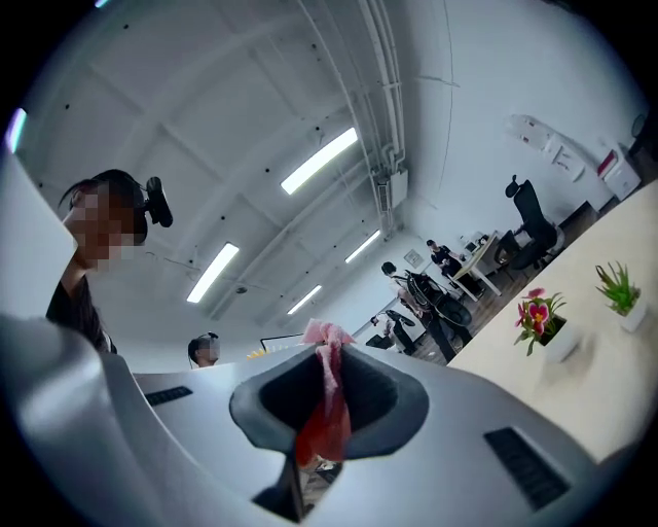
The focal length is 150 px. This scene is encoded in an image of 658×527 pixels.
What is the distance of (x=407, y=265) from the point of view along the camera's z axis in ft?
16.197

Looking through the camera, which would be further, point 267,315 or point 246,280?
point 267,315

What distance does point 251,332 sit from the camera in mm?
4392

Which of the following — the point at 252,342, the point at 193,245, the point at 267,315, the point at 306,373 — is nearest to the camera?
the point at 306,373

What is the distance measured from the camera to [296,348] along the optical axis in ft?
0.309

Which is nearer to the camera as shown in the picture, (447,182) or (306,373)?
(306,373)

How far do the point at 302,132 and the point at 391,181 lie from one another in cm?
209.0

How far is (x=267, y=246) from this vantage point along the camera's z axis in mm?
3214

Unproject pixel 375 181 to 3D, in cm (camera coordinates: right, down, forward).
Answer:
(100.3, -191.4, 319.5)

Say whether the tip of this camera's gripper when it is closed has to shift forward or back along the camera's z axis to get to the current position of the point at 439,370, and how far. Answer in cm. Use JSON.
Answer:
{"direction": "back", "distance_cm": 5.2}

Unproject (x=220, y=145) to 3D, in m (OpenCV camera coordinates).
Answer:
(-1.592, -1.731, 1.609)

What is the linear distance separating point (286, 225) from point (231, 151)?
1773 millimetres

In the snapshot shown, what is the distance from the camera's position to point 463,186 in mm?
2211

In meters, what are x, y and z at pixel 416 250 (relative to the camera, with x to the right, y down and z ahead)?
(2.957, -0.539, 4.972)

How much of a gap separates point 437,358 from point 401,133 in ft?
13.489

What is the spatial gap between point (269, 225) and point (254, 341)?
3.562m

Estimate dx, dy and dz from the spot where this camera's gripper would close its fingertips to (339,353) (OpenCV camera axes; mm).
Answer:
(13, 7, -8)

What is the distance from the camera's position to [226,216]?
238.2cm

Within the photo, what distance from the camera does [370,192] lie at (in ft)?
12.554

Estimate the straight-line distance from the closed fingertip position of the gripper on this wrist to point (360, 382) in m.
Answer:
0.041

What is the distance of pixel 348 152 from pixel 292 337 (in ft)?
11.601

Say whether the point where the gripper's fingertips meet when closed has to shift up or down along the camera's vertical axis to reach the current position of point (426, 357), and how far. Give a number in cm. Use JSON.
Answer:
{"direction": "down", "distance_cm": 182.9}

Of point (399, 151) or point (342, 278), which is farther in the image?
point (342, 278)

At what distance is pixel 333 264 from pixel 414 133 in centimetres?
411.2

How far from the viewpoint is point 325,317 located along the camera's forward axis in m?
5.271

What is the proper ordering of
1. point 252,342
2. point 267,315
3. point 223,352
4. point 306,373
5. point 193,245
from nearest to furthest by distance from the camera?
point 306,373, point 193,245, point 223,352, point 252,342, point 267,315

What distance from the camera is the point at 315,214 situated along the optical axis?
3.319 meters
